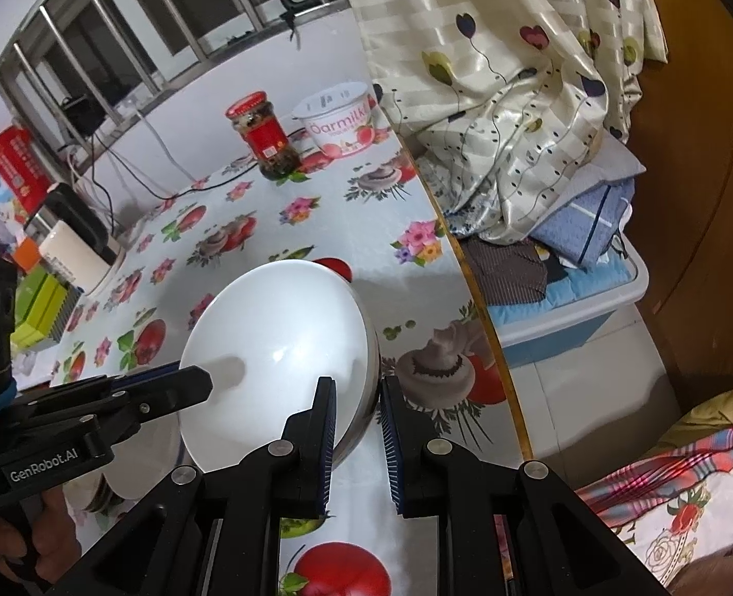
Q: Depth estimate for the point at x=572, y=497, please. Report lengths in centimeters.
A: I'd say 5 cm.
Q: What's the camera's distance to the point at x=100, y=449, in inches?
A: Around 3 in.
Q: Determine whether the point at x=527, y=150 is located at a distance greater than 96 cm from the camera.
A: No
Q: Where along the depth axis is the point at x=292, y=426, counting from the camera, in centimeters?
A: Roughly 9 cm from the viewpoint.
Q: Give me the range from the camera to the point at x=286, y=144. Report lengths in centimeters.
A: Roughly 43 cm from the viewpoint.
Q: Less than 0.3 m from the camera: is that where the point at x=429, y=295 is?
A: Yes
